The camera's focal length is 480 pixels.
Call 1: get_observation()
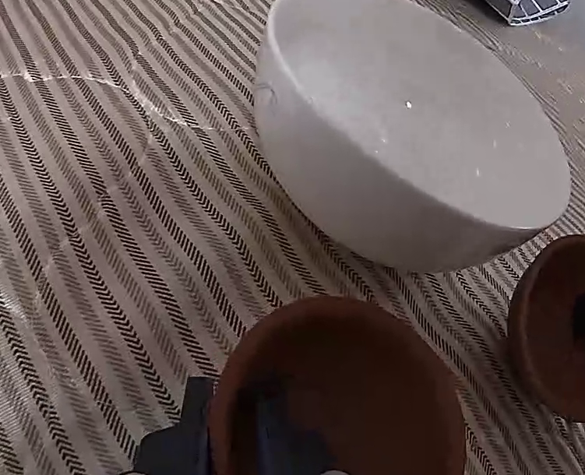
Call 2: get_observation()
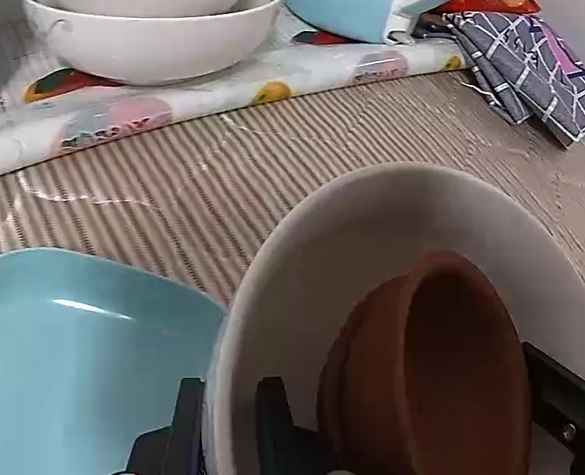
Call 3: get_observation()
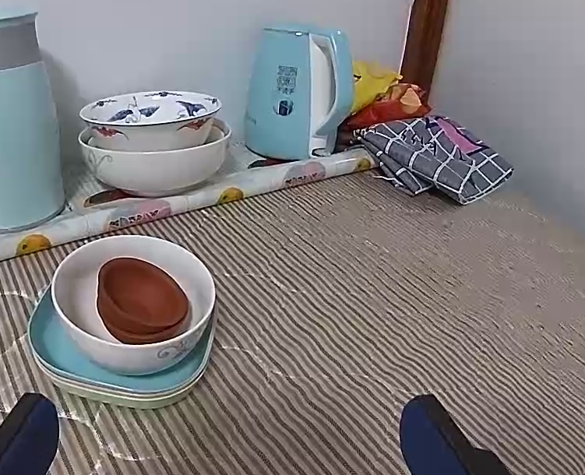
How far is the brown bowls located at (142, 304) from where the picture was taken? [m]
Around 0.348 meters.
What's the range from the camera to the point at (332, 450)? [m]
Somewhere near 0.330 meters.
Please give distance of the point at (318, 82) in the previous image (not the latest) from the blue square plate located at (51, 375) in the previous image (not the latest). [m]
Straight line: 0.295 meters.
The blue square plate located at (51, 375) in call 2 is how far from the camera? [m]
The camera is 0.184 meters from the blue square plate located at (51, 375) in call 2.
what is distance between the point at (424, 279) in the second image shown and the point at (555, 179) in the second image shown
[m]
About 0.422 meters apart.
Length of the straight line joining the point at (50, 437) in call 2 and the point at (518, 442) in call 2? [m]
My estimate is 0.177 meters.
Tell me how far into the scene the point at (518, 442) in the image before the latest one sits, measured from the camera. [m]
That's 0.113 meters.
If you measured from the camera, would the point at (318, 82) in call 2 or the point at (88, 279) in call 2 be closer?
I'd say the point at (88, 279) in call 2.
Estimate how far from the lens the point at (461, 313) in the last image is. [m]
I'd say 0.498 meters.
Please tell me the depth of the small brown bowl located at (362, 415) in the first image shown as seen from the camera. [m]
Approximately 0.126 meters.
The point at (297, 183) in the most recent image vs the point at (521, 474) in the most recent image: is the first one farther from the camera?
yes
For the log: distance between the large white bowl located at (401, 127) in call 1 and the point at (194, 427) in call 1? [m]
Around 0.152 meters.
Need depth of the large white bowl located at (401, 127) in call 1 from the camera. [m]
Maybe 0.198 meters.
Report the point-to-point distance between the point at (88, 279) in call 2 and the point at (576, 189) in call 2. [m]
I get 0.479 meters.
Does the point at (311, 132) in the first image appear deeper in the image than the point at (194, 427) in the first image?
yes
